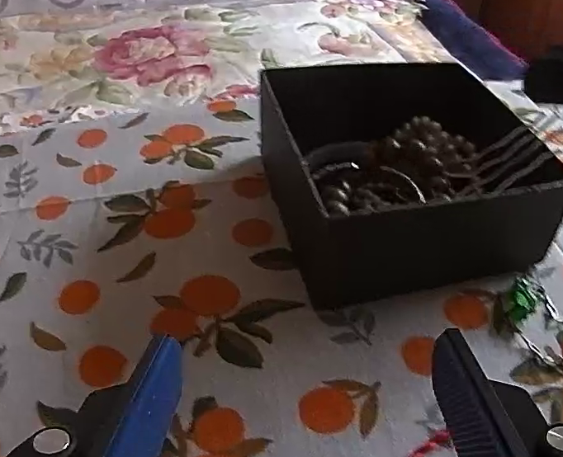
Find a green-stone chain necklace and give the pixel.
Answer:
(537, 311)

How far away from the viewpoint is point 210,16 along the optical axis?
48.23 inches

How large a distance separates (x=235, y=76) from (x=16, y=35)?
626 millimetres

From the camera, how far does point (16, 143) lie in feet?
1.043

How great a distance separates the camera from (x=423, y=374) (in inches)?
7.81

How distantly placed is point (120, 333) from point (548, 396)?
0.613 feet

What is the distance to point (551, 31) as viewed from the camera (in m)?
1.478

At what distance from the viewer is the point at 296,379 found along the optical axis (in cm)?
19.7

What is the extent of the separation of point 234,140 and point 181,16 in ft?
3.458

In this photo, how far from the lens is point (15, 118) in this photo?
0.837 meters

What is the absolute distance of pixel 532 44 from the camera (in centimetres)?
158.6

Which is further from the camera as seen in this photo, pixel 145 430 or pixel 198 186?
pixel 198 186

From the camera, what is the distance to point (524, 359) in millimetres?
202

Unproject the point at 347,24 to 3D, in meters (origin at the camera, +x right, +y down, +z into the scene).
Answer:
(0.162, -0.516, 1.204)

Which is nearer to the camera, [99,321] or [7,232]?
[99,321]

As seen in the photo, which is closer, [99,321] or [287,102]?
[99,321]

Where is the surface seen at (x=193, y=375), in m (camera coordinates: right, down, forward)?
(-0.036, 0.059, 0.197)

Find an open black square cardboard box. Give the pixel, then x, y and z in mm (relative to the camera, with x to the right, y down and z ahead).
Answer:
(416,179), at (69, -25, 255)

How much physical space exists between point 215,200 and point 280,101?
6.7 centimetres
